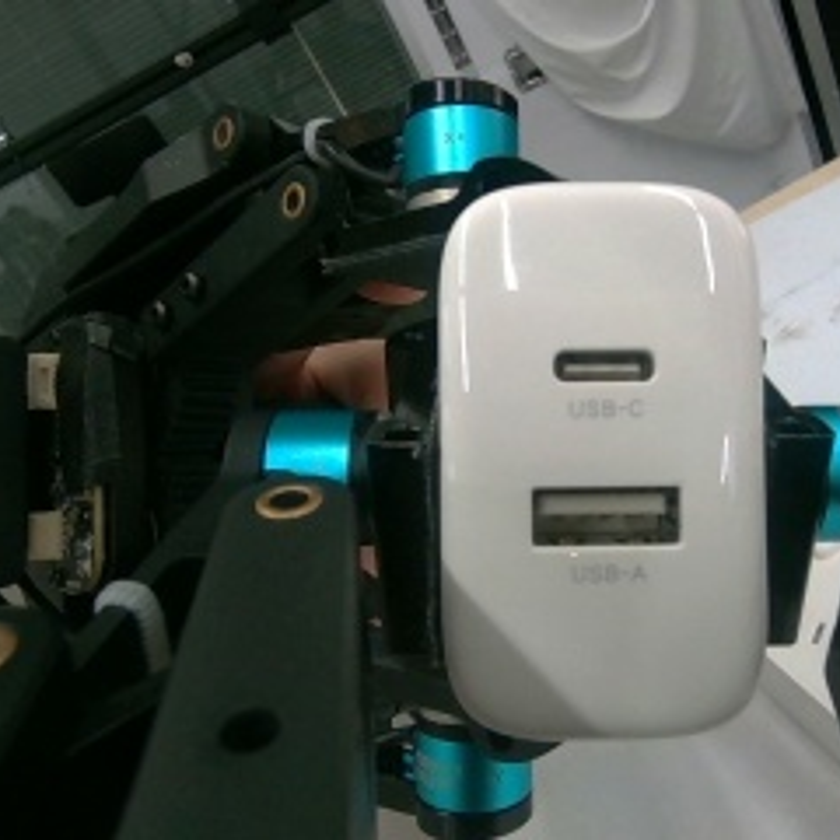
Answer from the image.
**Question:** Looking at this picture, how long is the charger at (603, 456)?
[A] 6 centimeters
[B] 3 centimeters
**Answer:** A

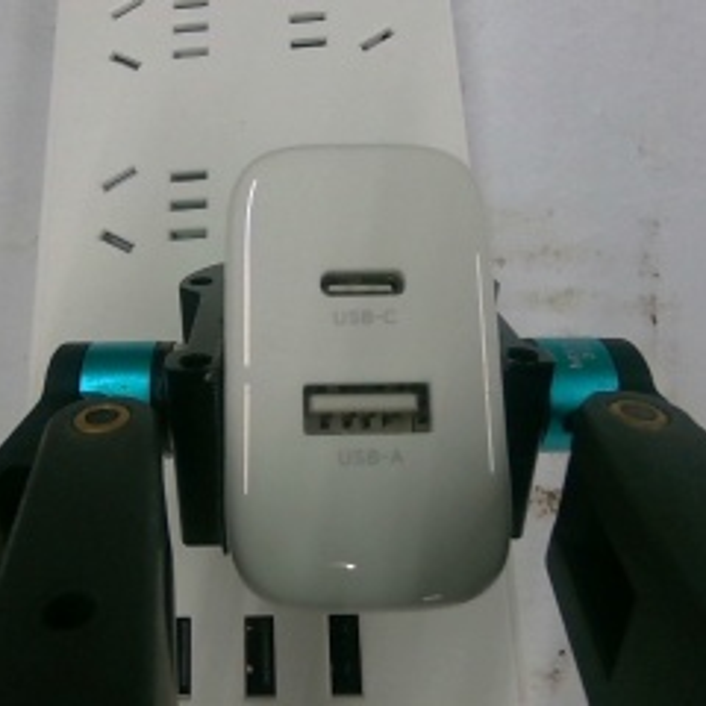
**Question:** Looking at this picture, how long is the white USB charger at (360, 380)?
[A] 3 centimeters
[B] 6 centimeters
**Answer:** B

